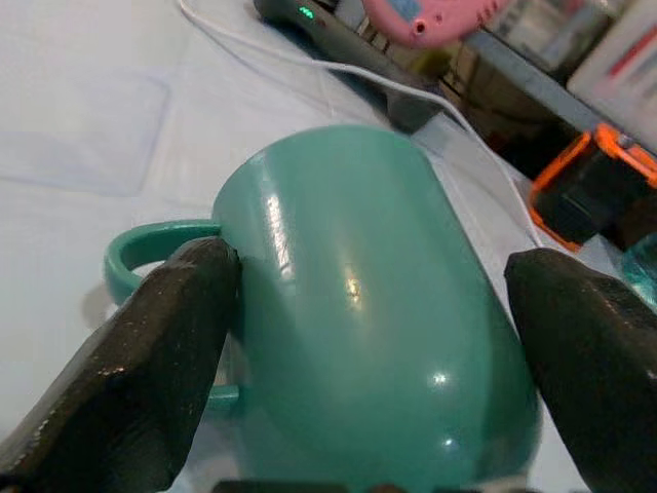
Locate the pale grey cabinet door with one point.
no pale grey cabinet door visible
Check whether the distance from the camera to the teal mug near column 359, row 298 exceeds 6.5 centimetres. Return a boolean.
true
